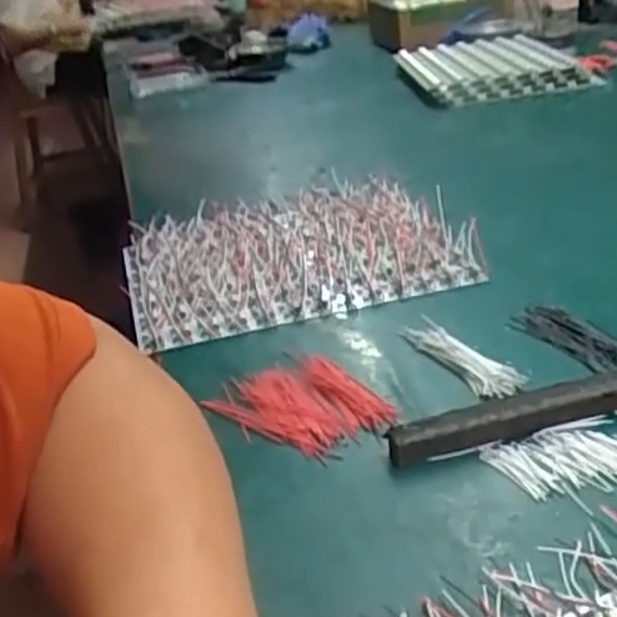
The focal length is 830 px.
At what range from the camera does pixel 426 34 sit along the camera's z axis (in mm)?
1778

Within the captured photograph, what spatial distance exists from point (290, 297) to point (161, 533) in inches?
17.04

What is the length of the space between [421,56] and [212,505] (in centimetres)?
141.1

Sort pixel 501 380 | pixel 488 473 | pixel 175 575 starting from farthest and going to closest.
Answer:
pixel 501 380 → pixel 488 473 → pixel 175 575

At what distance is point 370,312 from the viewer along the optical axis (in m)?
0.68

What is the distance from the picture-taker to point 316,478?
1.559 feet

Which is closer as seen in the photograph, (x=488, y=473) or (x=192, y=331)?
(x=488, y=473)

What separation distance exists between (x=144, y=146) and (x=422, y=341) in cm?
84.0

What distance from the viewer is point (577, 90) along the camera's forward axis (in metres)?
1.35

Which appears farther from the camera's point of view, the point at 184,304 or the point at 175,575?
the point at 184,304

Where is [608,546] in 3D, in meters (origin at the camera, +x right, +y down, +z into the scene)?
(0.147, 0.117, 0.396)

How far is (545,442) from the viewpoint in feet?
1.58

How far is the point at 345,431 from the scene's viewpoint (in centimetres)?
51.6

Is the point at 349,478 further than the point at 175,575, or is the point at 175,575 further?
the point at 349,478

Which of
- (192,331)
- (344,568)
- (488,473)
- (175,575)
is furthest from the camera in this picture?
(192,331)

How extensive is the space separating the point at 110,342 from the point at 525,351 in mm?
325

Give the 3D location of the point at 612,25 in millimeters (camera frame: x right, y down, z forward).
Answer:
(679, -630, 1874)

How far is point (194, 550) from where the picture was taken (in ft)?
0.93

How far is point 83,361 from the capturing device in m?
0.35

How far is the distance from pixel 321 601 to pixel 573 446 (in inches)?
7.35

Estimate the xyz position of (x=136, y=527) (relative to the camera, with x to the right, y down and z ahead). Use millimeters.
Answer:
(-60, 77, 288)

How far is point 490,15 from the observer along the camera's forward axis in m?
1.81

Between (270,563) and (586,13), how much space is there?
183.8 cm
